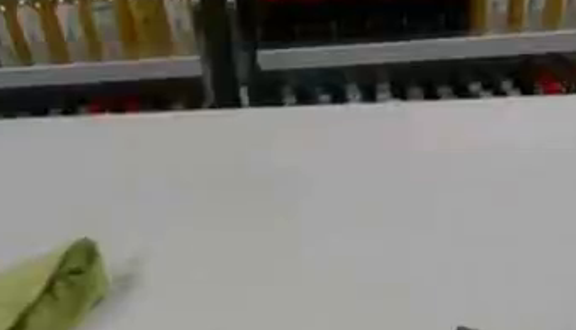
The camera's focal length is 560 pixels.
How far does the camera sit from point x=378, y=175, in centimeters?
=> 49.9 cm
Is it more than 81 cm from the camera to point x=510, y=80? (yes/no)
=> yes
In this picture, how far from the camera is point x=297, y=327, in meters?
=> 0.327 m
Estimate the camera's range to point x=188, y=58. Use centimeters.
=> 116.5 cm
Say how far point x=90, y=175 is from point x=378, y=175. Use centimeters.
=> 27.1 cm
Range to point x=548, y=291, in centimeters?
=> 33.4 cm
